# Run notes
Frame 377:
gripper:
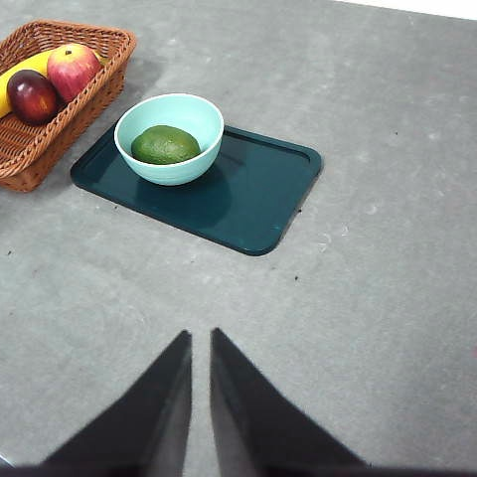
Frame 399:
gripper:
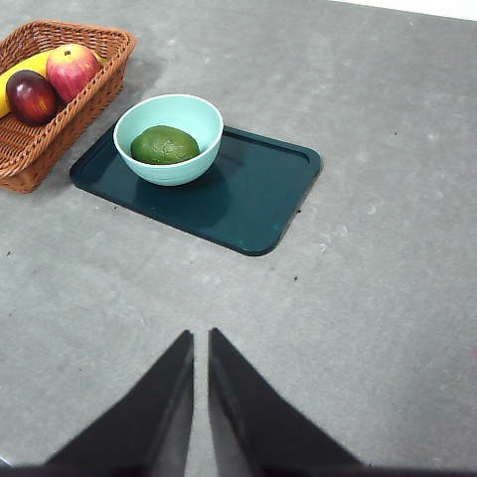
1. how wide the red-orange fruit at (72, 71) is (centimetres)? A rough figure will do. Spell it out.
Seven centimetres
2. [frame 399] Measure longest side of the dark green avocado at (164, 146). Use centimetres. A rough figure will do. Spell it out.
Eight centimetres
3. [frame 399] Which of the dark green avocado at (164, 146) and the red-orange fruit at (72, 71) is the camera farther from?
The red-orange fruit
